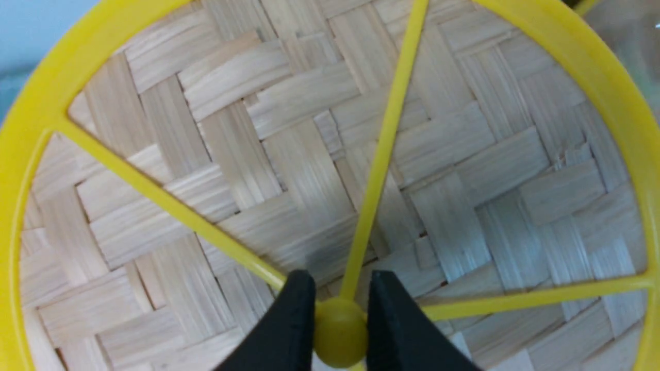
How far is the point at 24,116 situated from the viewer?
131mm

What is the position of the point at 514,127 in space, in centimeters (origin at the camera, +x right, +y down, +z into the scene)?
(5.3, -1.9, 13.5)

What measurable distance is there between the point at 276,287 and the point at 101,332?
5.3 cm

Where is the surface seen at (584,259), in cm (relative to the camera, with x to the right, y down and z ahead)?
(7.5, 2.0, 13.9)

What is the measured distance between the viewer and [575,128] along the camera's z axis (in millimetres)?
139

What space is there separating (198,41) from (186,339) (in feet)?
0.271

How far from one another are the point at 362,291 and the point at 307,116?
51mm

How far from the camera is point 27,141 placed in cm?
13.3

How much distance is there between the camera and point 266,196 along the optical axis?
0.419 ft

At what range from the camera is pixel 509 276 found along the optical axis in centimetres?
13.4

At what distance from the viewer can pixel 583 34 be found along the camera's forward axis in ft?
0.447

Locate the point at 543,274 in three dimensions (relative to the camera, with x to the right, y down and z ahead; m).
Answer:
(0.062, 0.024, 0.136)

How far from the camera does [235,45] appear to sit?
0.131m

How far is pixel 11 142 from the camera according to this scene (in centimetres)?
13.1

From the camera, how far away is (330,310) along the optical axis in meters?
0.110

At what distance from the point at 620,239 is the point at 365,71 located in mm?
92

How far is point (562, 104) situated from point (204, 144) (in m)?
0.104

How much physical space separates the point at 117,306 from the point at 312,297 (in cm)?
6.3
